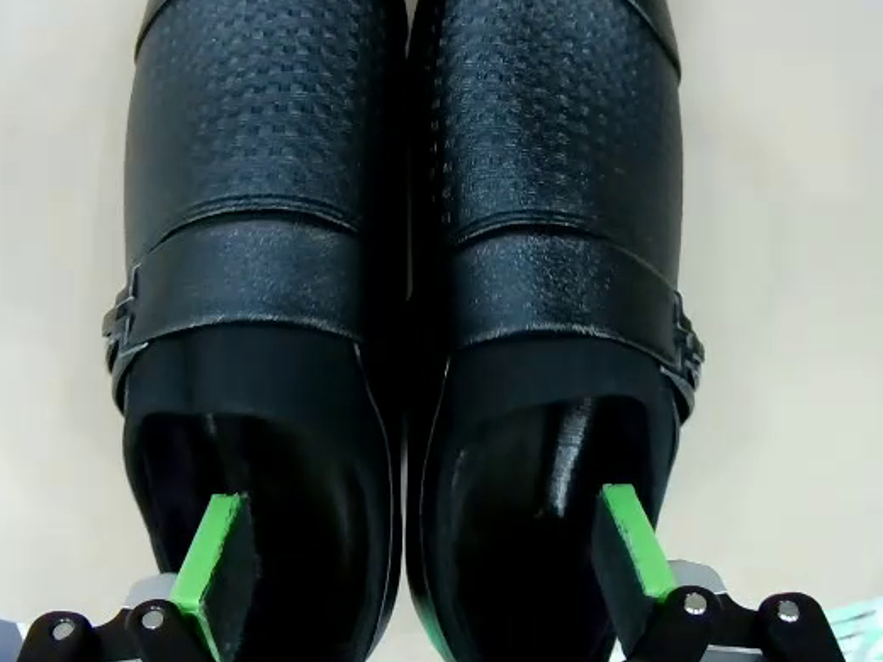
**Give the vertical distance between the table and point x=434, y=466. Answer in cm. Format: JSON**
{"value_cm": 9.2}

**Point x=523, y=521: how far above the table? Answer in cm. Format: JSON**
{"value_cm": 9.5}

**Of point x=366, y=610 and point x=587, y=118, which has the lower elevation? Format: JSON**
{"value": "point x=587, y=118"}

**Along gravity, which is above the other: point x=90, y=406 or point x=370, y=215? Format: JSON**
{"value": "point x=370, y=215"}

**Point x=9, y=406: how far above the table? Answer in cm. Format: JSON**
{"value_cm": 0.0}

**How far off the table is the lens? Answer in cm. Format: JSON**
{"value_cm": 20.6}

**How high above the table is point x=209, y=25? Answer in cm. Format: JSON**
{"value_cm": 5.1}

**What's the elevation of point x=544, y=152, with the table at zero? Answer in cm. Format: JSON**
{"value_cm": 6.8}

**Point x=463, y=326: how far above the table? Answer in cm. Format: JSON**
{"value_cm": 8.6}

